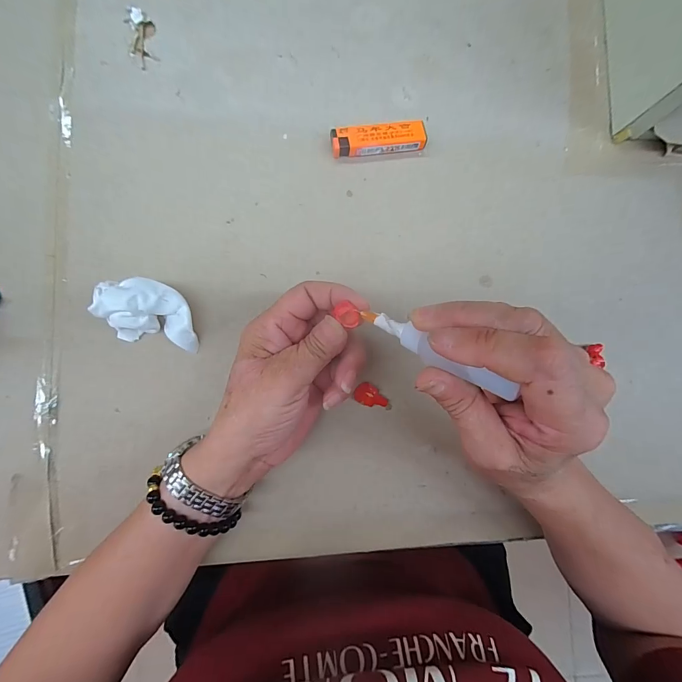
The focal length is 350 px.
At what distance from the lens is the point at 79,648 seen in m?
0.207

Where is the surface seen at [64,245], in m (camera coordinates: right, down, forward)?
(-0.218, -0.075, 0.273)

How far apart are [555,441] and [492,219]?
219 mm

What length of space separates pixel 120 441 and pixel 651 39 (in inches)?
21.17

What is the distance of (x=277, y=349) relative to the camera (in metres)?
0.212

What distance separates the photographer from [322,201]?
0.962 ft

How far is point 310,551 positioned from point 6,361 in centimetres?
27.3

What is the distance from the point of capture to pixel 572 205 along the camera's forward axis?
1.013 feet

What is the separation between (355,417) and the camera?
278mm

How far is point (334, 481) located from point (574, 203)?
319 mm

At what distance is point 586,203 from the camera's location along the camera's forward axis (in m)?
0.310

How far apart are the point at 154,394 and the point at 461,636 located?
26.7cm

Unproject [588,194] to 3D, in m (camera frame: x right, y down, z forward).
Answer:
(0.223, -0.132, 0.312)

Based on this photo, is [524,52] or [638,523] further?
[524,52]

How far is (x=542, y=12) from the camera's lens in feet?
1.060

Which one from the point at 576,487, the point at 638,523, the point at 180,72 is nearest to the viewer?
the point at 576,487

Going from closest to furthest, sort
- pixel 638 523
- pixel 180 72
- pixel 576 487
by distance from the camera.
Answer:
pixel 576 487 → pixel 638 523 → pixel 180 72

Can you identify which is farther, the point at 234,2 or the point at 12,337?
the point at 234,2

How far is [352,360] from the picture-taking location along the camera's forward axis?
0.732 ft

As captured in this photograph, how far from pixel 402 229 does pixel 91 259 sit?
0.252m

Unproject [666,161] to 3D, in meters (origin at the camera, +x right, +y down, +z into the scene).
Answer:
(0.303, -0.167, 0.322)

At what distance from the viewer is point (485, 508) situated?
0.281 m

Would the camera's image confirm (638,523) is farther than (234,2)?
No
